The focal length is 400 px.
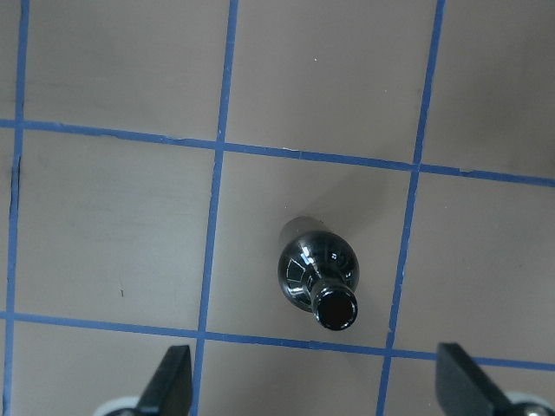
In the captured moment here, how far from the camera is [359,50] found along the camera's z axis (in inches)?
18.74

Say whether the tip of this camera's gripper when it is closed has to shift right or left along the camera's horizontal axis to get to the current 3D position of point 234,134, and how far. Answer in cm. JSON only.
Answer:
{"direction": "left", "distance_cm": 6.8}

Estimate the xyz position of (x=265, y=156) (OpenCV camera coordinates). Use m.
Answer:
(-0.019, -0.062, 0.487)

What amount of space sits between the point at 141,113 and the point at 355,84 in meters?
0.258

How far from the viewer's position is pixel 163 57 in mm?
473

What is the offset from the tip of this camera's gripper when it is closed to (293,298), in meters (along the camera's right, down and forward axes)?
(-0.002, 0.019, 0.178)

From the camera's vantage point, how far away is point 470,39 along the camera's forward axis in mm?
477

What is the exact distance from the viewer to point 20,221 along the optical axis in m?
0.489

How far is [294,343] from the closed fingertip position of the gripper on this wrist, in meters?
0.370

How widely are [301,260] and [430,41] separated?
32.3cm

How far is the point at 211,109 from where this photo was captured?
480mm

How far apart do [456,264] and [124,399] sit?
0.457 metres

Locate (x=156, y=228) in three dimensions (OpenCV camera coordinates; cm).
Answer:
(-15.3, 2.6, 49.3)

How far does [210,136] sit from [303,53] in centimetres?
14.8

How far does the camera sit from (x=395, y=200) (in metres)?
0.495

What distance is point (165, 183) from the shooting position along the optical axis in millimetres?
488

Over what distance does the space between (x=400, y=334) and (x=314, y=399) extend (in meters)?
0.139

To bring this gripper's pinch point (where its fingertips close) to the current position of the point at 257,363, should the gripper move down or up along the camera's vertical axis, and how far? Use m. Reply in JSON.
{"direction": "down", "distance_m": 0.142}

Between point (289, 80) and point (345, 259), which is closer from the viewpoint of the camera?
point (345, 259)

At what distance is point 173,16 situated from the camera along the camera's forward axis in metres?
0.468

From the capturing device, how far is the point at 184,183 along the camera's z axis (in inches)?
19.22

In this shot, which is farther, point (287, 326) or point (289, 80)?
point (287, 326)

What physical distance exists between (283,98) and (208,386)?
37.5cm

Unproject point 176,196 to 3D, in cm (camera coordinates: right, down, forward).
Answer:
(-12.8, -1.3, 49.0)
